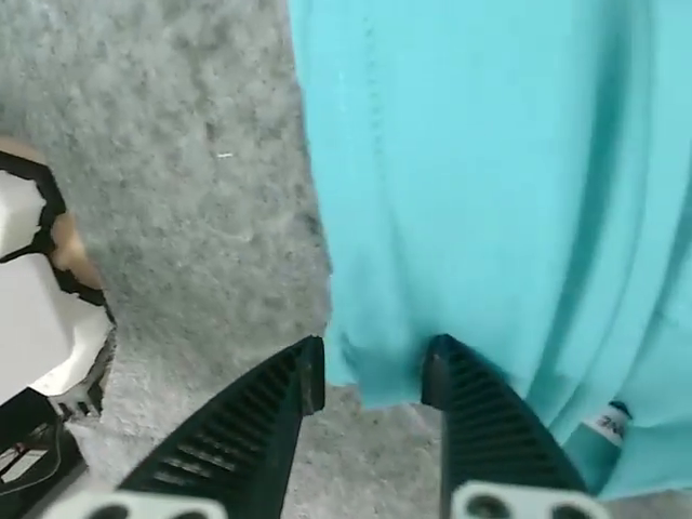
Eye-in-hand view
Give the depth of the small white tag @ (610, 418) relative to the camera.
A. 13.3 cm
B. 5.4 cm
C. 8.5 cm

A

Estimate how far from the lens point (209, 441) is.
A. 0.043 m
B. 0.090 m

B

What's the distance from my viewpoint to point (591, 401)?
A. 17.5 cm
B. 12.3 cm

B

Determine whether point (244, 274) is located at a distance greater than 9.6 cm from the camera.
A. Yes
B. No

A

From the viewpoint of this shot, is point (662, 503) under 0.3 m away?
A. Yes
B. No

A

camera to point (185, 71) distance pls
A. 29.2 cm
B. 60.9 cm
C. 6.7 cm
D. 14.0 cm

D

